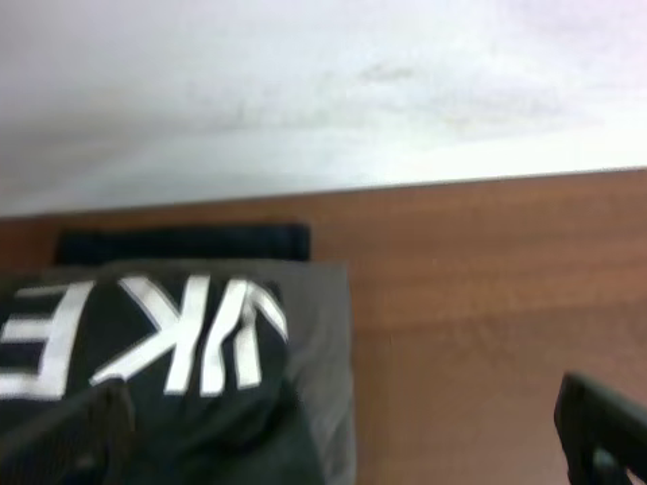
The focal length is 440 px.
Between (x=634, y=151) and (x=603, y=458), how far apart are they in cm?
49.2

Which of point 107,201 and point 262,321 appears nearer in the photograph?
point 262,321

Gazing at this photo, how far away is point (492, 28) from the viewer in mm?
286

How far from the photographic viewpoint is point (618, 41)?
30.5 centimetres

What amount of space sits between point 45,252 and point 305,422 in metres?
0.321

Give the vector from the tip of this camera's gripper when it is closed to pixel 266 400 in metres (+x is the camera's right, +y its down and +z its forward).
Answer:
(-0.043, 0.072, 0.200)

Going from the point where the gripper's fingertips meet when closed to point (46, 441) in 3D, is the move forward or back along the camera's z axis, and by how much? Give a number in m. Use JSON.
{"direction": "back", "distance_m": 0.025}

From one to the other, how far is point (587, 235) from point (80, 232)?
1.729 ft

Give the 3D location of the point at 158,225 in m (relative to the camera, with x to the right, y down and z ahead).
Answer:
(-0.169, -0.017, 0.458)

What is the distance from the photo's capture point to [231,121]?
1.163 feet

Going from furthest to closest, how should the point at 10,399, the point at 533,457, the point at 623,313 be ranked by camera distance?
the point at 623,313 → the point at 533,457 → the point at 10,399

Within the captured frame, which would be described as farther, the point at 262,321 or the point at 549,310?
the point at 549,310

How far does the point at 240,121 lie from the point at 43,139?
0.505 feet

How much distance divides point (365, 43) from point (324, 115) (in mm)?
78

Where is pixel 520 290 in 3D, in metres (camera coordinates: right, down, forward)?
(0.200, 0.048, 0.432)

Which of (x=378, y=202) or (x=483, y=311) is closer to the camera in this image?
(x=483, y=311)

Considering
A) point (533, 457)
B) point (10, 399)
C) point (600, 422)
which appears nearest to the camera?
point (600, 422)

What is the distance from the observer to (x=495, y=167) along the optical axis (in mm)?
460

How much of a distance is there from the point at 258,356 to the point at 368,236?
20.1 cm

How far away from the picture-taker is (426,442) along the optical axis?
0.381 m

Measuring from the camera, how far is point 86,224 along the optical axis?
1.505ft

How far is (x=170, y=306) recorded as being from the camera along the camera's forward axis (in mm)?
296

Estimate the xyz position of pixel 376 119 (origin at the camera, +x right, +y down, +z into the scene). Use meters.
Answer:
(0.045, -0.104, 0.366)

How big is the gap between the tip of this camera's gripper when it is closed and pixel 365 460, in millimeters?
323

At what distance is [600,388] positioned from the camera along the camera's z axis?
7.9 centimetres

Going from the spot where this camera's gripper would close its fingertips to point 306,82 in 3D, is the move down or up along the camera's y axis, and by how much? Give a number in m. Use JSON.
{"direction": "up", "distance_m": 0.151}

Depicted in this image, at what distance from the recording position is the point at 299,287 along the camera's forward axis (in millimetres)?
360
